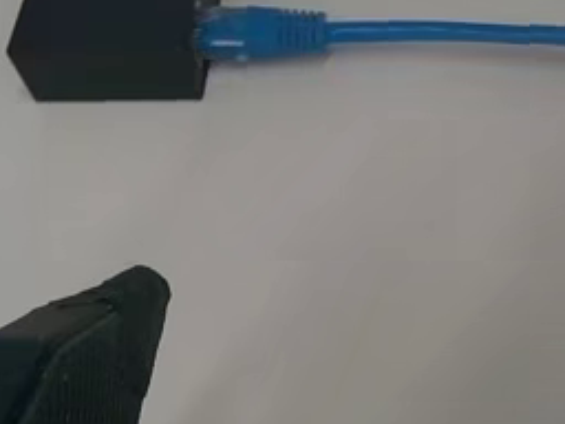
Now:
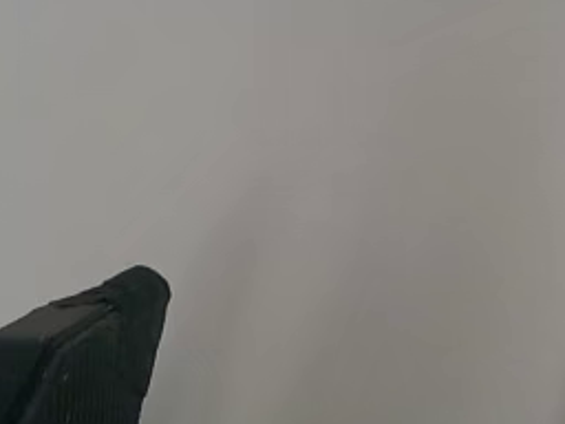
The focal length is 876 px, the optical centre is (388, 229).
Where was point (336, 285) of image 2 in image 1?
[563, 195]
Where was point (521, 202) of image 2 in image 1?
out of view
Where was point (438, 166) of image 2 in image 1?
out of view
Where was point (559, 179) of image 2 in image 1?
out of view
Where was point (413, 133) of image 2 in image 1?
out of view
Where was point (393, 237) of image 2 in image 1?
out of view
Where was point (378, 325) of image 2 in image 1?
out of view
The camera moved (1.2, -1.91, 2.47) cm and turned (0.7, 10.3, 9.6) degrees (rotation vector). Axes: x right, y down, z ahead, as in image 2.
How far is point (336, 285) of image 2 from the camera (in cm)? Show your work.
Match in image 1: (563, 195)
Lens distortion: small
With the camera's turn undone = (563, 195) rotated by (-0.7, -10.3, -9.6) degrees = (397, 191)
Disparity in y = 191 - 285 = -94 px
Pixels from centre = 191 - 229 = -38 px
Depth = (focal length * move down - pixels from centre * move ahead) / disparity = (876 * (-1.91) - (-38) * 2.47) / (-94) = (-1673.16 - (-93.86)) / (-94) = -1579.3 / (-94) = 16.8 cm
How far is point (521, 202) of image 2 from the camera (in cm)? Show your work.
Match in image 1: out of view, so can't triangulate
Estimated depth ≈ 17.7 cm
